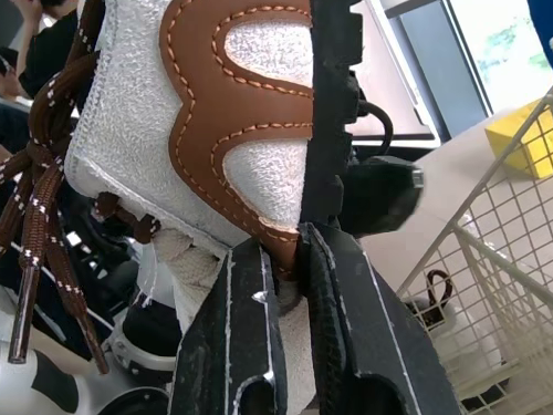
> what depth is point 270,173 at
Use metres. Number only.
0.087
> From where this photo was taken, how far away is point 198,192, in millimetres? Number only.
90
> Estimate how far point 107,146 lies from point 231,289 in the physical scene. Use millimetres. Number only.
48
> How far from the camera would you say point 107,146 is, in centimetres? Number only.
9.6
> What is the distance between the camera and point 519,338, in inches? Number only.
10.3
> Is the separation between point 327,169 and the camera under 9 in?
Yep.
